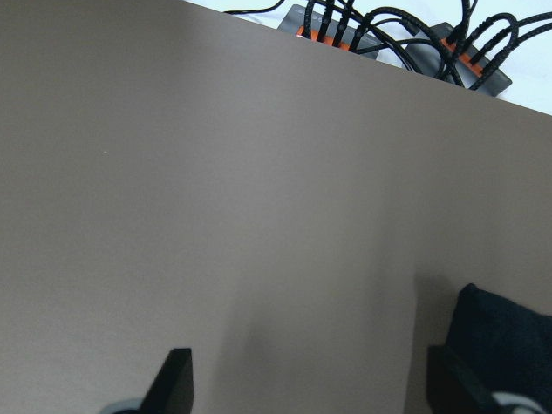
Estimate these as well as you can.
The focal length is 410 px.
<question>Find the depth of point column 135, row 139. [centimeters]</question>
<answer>24.0 cm</answer>
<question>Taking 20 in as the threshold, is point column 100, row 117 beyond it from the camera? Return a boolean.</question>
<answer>False</answer>
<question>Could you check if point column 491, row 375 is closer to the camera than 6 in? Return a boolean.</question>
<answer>False</answer>
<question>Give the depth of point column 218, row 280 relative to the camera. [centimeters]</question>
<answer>21.9 cm</answer>
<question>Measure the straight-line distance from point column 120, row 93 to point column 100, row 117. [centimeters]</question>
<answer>2.0 cm</answer>
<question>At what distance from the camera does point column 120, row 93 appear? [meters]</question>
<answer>0.249 m</answer>
